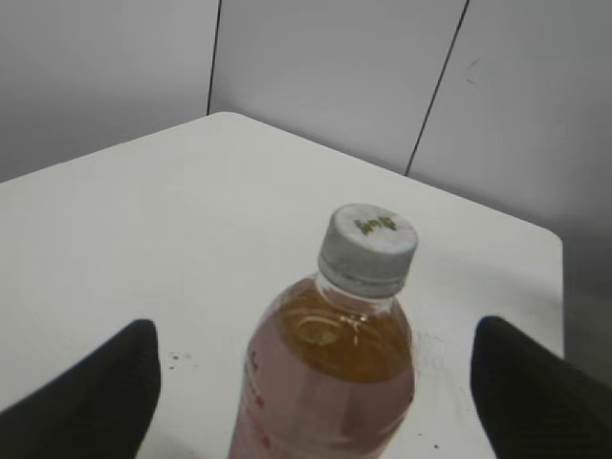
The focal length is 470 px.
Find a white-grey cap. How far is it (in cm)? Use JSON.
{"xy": [368, 248], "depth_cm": 14.3}
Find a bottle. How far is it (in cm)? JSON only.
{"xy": [328, 380], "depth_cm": 15.1}
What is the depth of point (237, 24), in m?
0.817
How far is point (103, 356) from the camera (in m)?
0.098
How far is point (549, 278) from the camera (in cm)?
56.1
